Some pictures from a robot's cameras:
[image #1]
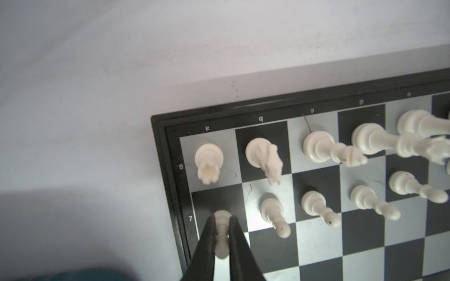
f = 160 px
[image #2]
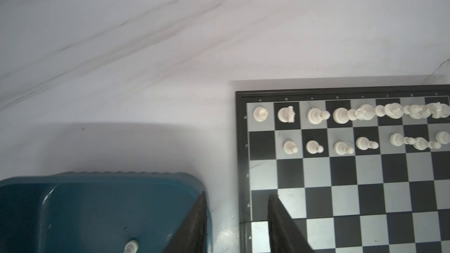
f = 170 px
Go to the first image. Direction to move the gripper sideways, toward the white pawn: right.
